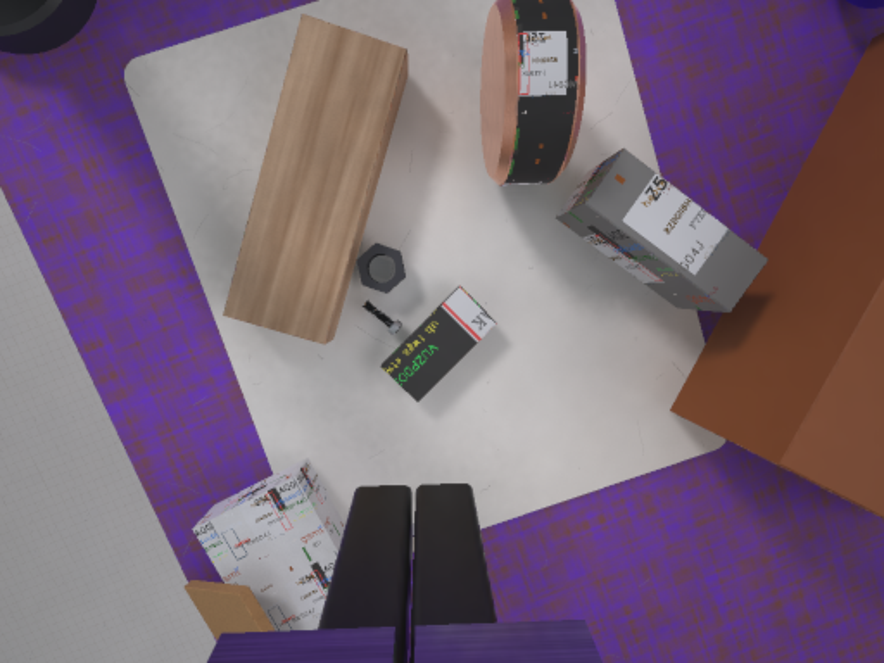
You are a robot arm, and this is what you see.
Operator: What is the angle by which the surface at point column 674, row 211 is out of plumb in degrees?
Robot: 90 deg
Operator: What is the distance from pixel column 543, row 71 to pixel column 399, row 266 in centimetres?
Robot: 12.3 cm
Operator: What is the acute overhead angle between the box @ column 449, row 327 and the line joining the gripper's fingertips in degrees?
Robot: 44 deg
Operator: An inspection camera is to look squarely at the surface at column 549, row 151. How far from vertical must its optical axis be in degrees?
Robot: 54 deg
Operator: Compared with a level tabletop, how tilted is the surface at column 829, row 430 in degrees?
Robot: 0 deg
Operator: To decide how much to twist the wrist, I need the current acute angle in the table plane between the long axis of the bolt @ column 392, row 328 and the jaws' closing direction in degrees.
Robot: 40 deg
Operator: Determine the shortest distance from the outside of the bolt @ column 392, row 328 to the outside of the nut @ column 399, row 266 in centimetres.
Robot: 0.7 cm
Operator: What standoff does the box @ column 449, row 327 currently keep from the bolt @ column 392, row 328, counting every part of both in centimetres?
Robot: 0.7 cm
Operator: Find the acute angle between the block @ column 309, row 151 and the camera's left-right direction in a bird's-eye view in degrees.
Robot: 73 deg
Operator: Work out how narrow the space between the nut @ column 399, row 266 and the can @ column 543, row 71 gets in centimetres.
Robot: 6.4 cm
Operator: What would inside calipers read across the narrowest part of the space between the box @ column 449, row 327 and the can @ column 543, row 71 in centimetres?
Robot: 6.0 cm
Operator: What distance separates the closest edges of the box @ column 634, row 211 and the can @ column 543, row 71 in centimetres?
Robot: 1.7 cm
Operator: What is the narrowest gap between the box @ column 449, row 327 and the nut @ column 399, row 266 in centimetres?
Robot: 2.6 cm
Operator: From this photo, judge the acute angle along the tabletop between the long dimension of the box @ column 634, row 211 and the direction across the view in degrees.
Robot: 35 deg
